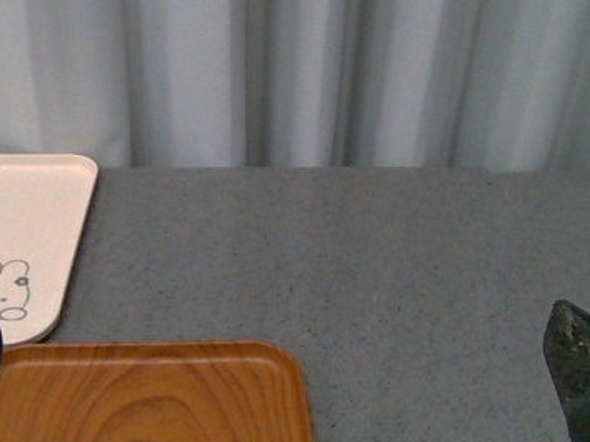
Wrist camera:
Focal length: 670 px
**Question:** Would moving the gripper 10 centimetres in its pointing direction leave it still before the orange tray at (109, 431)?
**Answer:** yes

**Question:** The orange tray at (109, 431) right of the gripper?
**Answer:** no

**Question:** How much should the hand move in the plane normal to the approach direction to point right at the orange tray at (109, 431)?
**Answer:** left: 6.9 centimetres; down: 28.4 centimetres

